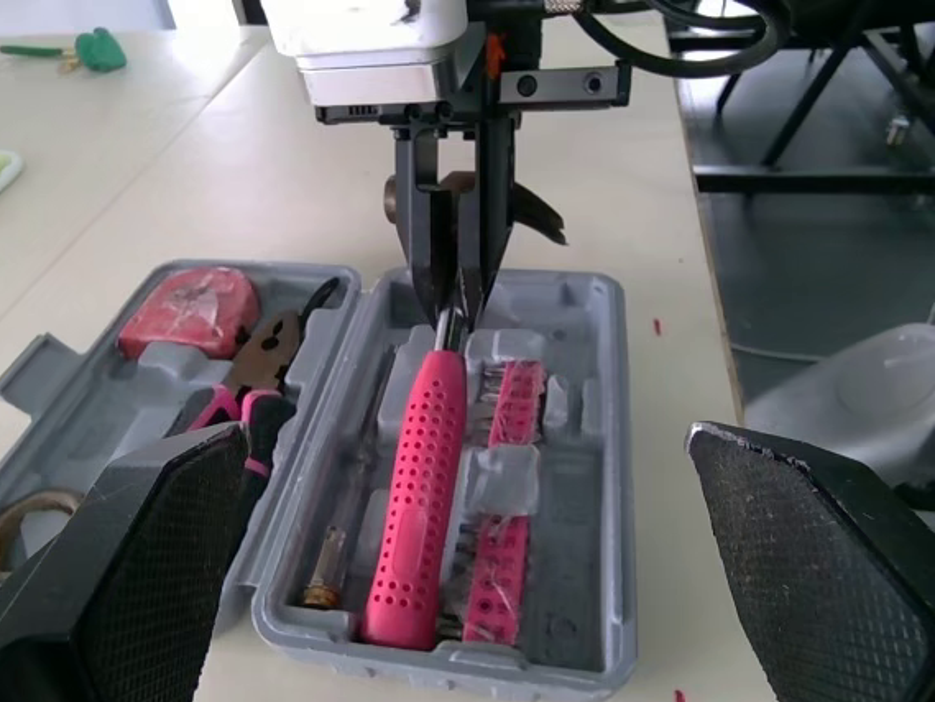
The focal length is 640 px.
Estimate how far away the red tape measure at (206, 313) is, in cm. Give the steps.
True size ≈ 6.3 cm
Endpoints: (133, 313), (258, 313)
Size in pixels = 258 − 133 = 125 px
Depth = focal length × true size ÷ size in pixels = 640 × 6.3 ÷ 125 = 32.3 cm
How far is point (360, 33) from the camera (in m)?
0.14
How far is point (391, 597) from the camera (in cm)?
20.1
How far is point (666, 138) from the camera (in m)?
0.44
